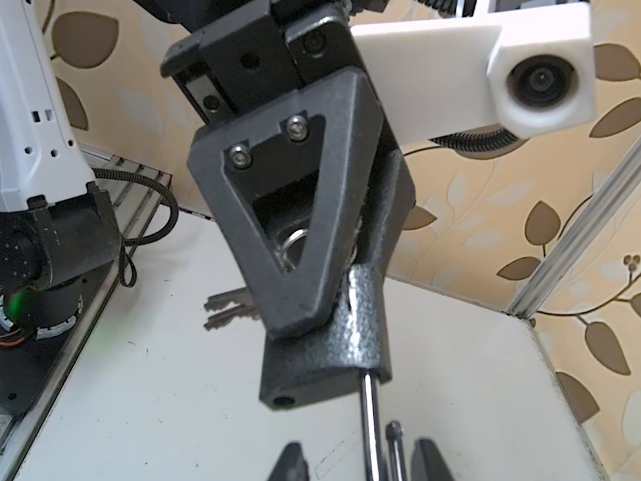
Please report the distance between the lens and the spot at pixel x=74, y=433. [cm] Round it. I'd say 43 cm.
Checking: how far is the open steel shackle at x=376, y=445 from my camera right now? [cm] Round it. Depth: 9 cm.
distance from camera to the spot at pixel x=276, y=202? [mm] 157 mm, roughly.
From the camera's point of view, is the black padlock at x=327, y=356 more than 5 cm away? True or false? True.
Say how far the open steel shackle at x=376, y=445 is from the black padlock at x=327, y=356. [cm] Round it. 2 cm
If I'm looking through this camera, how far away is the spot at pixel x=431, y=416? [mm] The spot at pixel x=431, y=416 sits about 590 mm away.
